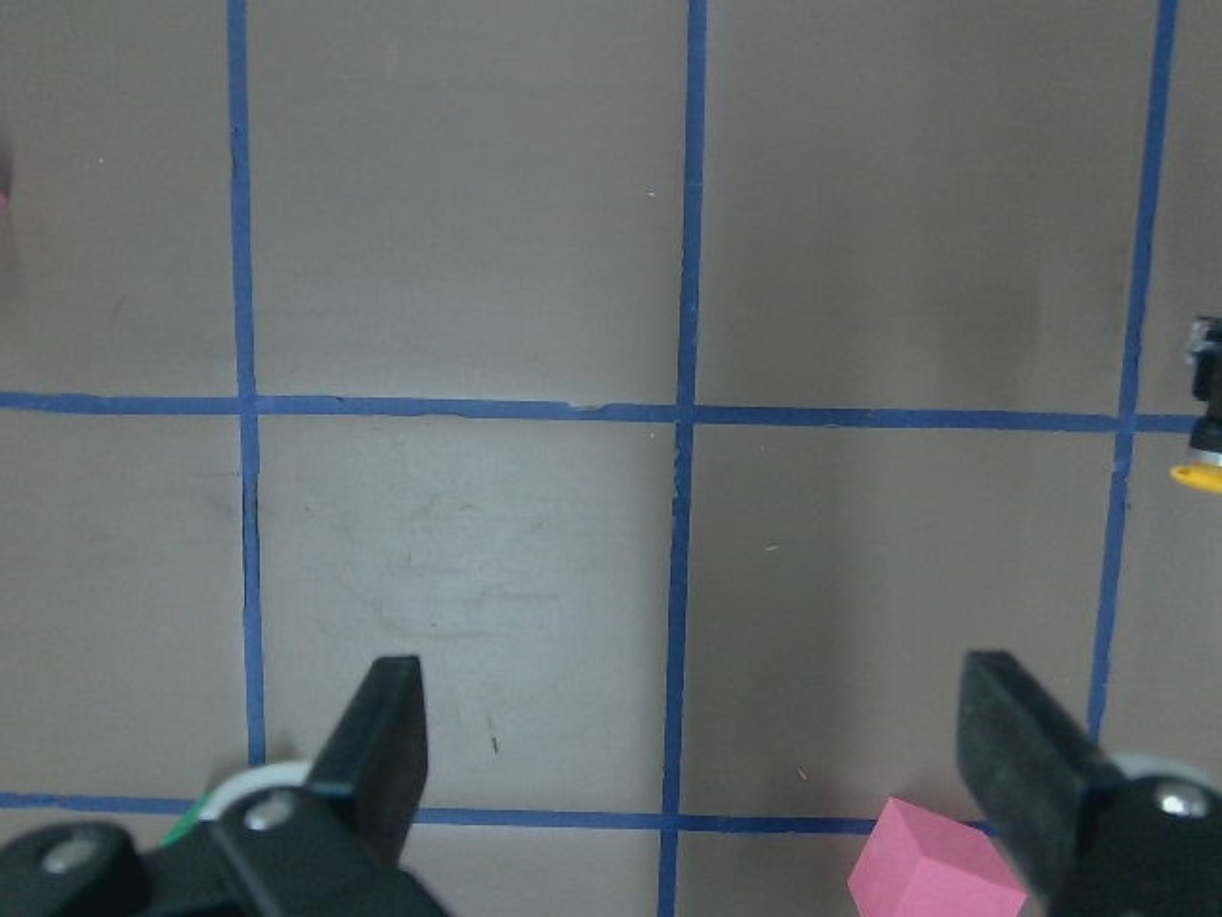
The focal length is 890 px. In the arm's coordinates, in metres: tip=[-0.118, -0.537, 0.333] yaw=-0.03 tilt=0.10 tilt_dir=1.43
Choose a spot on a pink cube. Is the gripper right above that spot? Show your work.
Pink cube: pixel (927, 864)
Where the gripper would land: (656, 460)
Error right in the image ≈ 0.134 m
Error up in the image ≈ -0.200 m
Image right, in the arm's axes = (cos(yaw), sin(yaw)) = (cos(-0.03), sin(-0.03)) = (1.000, -0.030)
Image up, in the arm's axes = (-sin(yaw), cos(yaw)) = (0.030, 1.000)
Move = error right × image right + error up × image up = 0.134 × (1.000, -0.030) + (-0.200) × (0.030, 1.000) = (0.128, -0.204) m
Target = tip + move = (-0.118, -0.537) + (0.128, -0.204) = (0.010, -0.741) m
Length of the move = √(0.128² + (-0.204)²) = 0.241 m
Lined up (within 0.02 m)? 0.241 ≥ 0.02, so no
